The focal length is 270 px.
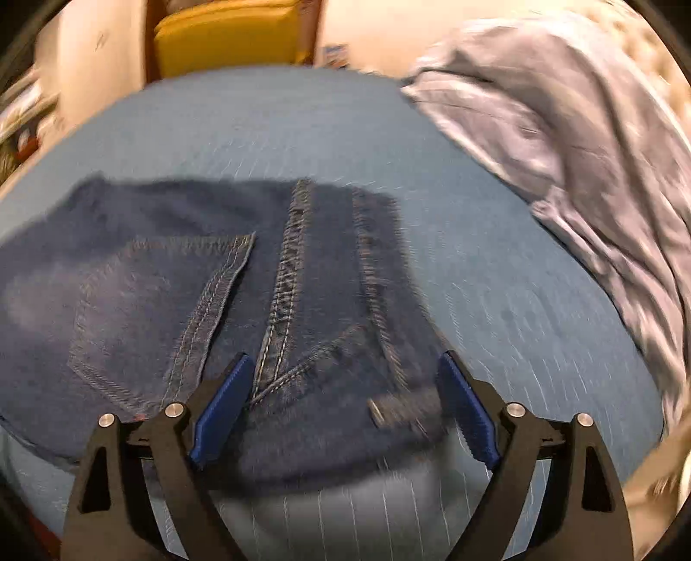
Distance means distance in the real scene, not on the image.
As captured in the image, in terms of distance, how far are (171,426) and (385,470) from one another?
0.370ft

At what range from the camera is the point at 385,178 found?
0.306 m

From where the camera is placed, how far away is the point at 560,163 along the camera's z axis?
287 mm

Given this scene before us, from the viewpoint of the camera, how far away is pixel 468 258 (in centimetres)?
23.9

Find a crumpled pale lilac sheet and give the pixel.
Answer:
(583,143)

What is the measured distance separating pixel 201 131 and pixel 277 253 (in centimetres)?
35.6

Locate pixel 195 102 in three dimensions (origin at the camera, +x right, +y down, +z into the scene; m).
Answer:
(-0.405, -0.489, 0.488)

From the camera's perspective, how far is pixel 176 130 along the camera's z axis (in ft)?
1.155

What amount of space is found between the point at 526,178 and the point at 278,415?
0.473 m

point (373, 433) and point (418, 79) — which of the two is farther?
point (418, 79)

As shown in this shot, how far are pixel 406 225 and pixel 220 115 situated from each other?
18.13 inches

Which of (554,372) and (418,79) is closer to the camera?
(554,372)

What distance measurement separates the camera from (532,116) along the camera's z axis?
305 mm

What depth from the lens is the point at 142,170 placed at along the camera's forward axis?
259mm

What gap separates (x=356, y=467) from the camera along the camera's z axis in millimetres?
116

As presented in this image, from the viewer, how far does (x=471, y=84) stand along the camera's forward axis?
430mm

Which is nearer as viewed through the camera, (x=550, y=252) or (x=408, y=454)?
(x=408, y=454)

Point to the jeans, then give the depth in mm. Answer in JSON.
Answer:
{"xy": [311, 276], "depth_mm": 178}

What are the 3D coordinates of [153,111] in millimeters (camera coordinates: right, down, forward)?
(-530, -476, 452)
